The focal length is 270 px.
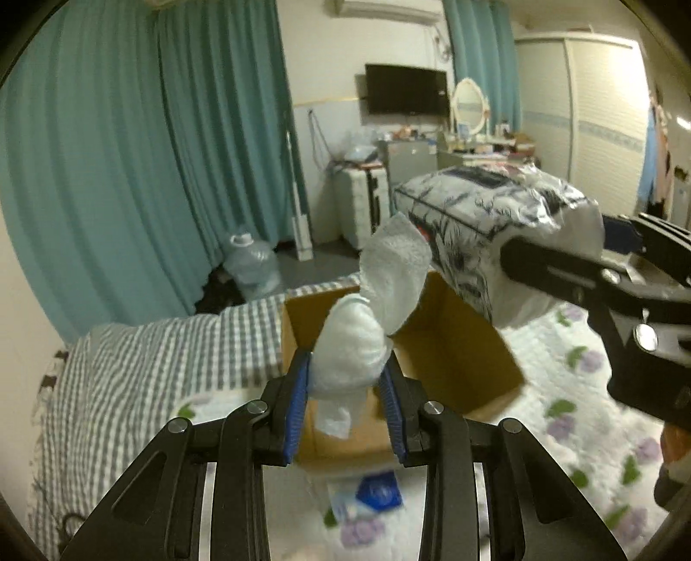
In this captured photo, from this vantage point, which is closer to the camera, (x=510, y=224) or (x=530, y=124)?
(x=510, y=224)

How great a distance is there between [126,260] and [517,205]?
4.169ft

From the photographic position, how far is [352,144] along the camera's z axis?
1.662 m

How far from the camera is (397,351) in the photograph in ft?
1.165

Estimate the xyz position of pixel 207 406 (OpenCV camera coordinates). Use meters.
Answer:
(-0.171, 0.148, 0.283)

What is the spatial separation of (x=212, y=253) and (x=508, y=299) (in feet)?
7.036

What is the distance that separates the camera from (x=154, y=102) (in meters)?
1.075

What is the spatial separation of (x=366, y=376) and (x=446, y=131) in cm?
232.4

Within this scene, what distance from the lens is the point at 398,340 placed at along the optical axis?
0.368m

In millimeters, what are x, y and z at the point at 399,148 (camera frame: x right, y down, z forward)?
(373, -927, 1537)

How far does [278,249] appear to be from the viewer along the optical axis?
2.175 m

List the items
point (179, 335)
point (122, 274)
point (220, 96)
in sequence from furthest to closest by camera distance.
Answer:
point (220, 96) > point (122, 274) > point (179, 335)

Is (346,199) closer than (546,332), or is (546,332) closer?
(546,332)

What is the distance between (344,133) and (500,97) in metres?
1.562

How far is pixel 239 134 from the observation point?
1.580 m

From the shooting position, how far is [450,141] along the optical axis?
5.729 feet

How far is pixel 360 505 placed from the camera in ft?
0.662

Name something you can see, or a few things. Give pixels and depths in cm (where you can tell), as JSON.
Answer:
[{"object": "floral quilt", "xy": [575, 414]}, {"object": "open cardboard box", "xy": [458, 345], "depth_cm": 31.6}, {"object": "white rolled cloth", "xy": [350, 345], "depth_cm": 9.8}, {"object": "blue-and-white packet", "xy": [367, 496], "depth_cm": 20.7}]
